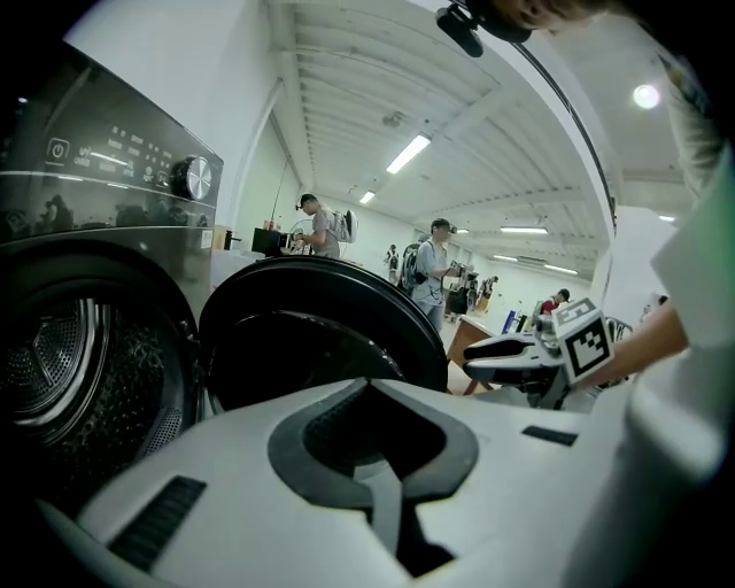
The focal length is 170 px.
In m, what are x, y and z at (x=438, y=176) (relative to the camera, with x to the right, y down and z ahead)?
(1.448, -2.342, 2.947)

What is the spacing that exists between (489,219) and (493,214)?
0.440 meters

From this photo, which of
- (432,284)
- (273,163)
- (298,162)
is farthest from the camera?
(298,162)

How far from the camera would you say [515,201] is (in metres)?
2.526

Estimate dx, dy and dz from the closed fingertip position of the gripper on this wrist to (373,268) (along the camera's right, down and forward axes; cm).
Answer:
(25.5, -86.9, 550.4)

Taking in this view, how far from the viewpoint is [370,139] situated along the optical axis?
7.669ft

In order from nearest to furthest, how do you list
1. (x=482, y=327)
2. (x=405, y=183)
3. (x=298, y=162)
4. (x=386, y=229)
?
(x=482, y=327)
(x=298, y=162)
(x=405, y=183)
(x=386, y=229)

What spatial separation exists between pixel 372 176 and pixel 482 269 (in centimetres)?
502.8

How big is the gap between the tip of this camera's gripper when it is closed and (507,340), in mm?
225

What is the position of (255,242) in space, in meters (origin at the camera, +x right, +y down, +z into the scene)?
(-1.416, -0.647, 1.974)

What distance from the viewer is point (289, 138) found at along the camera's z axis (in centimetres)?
224.0

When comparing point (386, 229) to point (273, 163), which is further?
point (386, 229)

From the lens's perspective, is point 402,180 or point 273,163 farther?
point 402,180

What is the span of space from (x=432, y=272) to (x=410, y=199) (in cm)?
380.8

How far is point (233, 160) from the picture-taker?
3.568 feet

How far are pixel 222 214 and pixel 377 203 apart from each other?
4904mm

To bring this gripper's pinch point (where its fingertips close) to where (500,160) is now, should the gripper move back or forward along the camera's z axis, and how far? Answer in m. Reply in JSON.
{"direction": "forward", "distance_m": 1.658}

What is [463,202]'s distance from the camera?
3.726 metres

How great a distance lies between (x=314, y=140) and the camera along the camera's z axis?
2593 millimetres

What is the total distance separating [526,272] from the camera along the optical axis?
4684 millimetres

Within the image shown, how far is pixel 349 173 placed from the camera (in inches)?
154.12

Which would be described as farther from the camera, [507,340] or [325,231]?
[325,231]

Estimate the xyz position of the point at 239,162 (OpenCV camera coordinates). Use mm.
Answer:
(-1188, -1233, 1187)

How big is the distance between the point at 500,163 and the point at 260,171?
3457 mm

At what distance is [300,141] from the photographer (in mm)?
2512

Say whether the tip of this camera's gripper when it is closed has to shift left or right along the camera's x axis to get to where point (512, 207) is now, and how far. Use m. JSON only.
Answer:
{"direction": "right", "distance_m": 2.891}

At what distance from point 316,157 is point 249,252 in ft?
10.490
